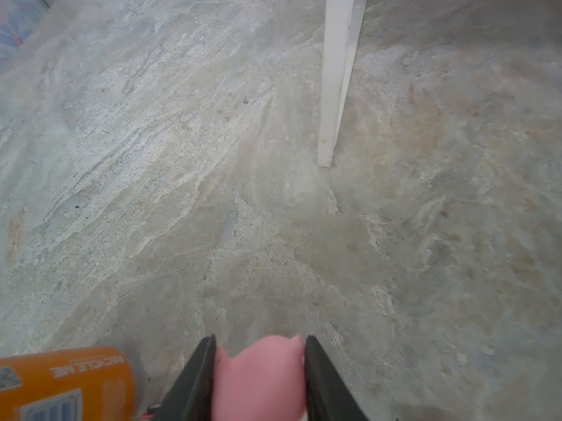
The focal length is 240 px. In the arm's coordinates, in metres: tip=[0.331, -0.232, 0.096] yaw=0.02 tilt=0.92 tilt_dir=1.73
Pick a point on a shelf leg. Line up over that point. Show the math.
Shelf leg: at (336, 84)
Going straight down, the gripper lands at: (256, 350)
Error right in the image: about 0.048 m
Error up in the image: about 0.127 m
Image right, in the arm's axes = (cos(yaw), sin(yaw)) = (cos(0.02), sin(0.02)) = (1.000, 0.020)
Image up, in the arm's axes = (-sin(yaw), cos(yaw)) = (-0.020, 1.000)
Move = error right * image right + error up * image up = 0.048 * (1.000, 0.020) + 0.127 * (-0.020, 1.000) = (0.045, 0.128) m
New position = tip + move = (0.331, -0.232) + (0.045, 0.128) = (0.376, -0.104) m
Length of the move = sqrt(0.045^2 + 0.128^2) = 0.136 m
Lined up already (within 0.02 m)? 0.136 >= 0.02, so no
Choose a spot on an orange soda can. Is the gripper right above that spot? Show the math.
Orange soda can: at (31, 385)
Going straight down, the gripper lands at: (256, 350)
Error right in the image: about -0.106 m
Error up in the image: about -0.014 m
Image right, in the arm's axes = (cos(yaw), sin(yaw)) = (cos(0.02), sin(0.02)) = (1.000, 0.020)
Image up, in the arm's axes = (-sin(yaw), cos(yaw)) = (-0.020, 1.000)
Move = error right * image right + error up * image up = -0.106 * (1.000, 0.020) + (-0.014) * (-0.020, 1.000) = (-0.106, -0.016) m
New position = tip + move = (0.331, -0.232) + (-0.106, -0.016) = (0.225, -0.248) m
Length of the move = sqrt((-0.106)^2 + (-0.016)^2) = 0.107 m
Lined up (within 0.02 m)? 0.107 >= 0.02, so no
